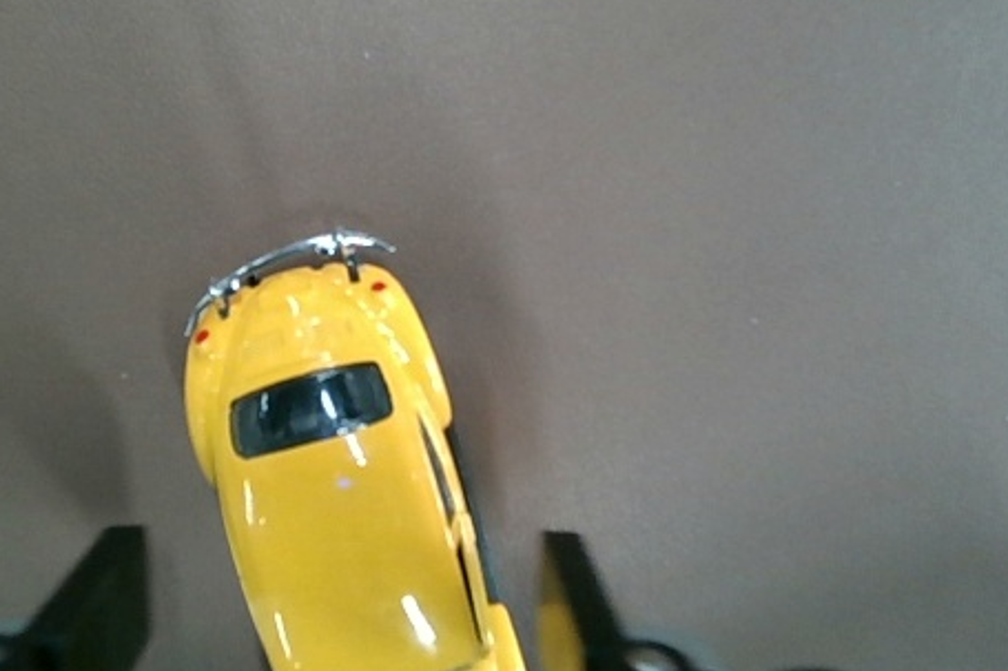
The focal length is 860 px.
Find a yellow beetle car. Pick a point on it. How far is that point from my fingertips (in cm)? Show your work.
Where the fingertips would meet: at (350, 565), depth ≈ 16.4 cm
Yellow beetle car: at (315, 384), depth ≈ 14.0 cm
Ahead = object depth − fingertip depth = 14.0 − 16.4 = -2.4 cm
Right of the fingertips ≈ -0.4 cm
Down from the fingertips ≈ -3.8 cm
Straight-line distance = √(ahead² + right² + down²) = √((-2.4)² + (-0.4)² + (-3.8)²) = 4.5 cm
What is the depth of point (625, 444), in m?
0.173
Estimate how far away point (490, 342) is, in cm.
17.0
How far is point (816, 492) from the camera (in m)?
0.177
